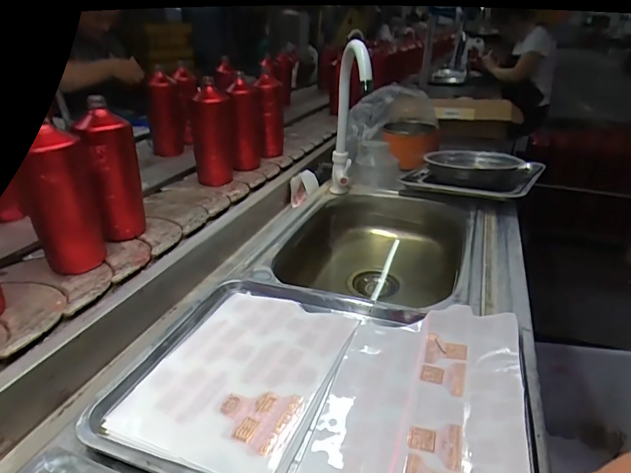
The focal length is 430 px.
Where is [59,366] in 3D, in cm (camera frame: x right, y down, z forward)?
(-26.7, 13.6, 44.5)

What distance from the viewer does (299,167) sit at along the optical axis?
1.007m

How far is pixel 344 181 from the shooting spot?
88.9 centimetres

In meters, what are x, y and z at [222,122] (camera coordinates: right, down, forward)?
(-0.194, -0.239, 0.892)

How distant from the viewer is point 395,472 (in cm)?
35.0

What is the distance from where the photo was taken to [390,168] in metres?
0.962

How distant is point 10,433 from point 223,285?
0.886 feet

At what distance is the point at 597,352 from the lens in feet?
3.664

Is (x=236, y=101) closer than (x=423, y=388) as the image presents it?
No

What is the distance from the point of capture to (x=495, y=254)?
0.690m

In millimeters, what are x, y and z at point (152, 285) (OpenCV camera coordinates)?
(-213, 65, 560)

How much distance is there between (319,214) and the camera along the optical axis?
912 millimetres

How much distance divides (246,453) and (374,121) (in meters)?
0.921

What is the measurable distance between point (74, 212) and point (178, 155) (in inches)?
22.01

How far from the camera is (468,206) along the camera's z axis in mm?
862

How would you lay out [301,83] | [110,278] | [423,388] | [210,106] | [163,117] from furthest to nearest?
[301,83]
[163,117]
[210,106]
[110,278]
[423,388]

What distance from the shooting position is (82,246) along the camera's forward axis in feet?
1.940

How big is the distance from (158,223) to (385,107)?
2.227ft

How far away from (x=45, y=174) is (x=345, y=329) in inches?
16.19

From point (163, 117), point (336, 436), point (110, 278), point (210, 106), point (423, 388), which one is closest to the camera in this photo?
point (336, 436)

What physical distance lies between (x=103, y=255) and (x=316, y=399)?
39.6 cm

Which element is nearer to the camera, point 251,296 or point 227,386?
point 227,386

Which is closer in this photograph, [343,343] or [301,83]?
[343,343]
